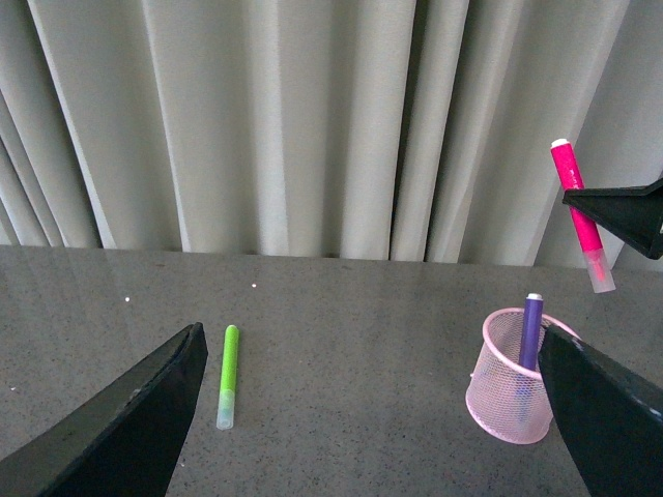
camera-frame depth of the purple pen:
385 mm
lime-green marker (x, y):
(227, 374)
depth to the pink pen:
301 mm
